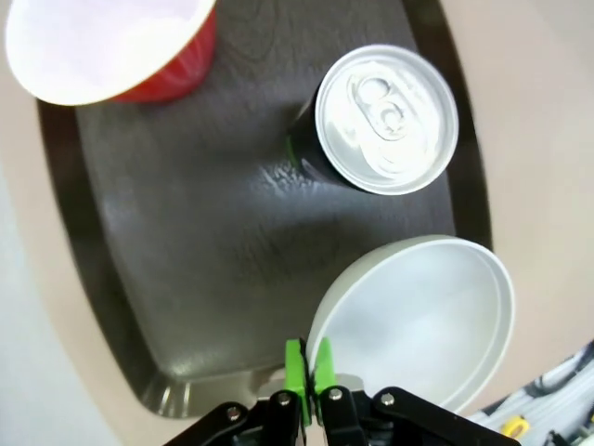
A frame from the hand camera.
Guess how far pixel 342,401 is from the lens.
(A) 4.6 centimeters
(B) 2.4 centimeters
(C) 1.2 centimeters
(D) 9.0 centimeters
D
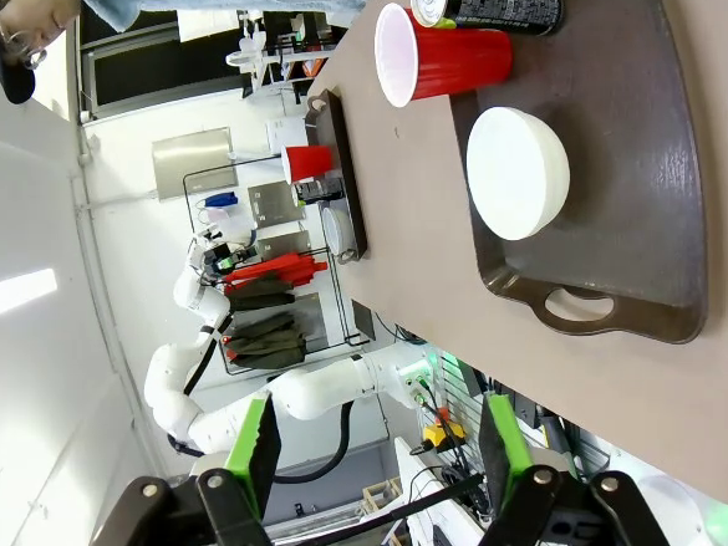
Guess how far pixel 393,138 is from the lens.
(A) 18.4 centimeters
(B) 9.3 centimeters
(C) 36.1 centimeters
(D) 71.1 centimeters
D
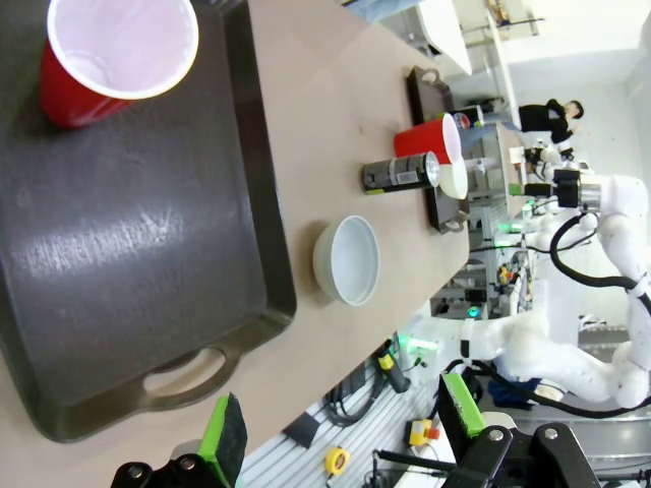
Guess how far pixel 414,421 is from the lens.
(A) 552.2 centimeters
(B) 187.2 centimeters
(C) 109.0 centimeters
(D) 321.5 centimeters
C
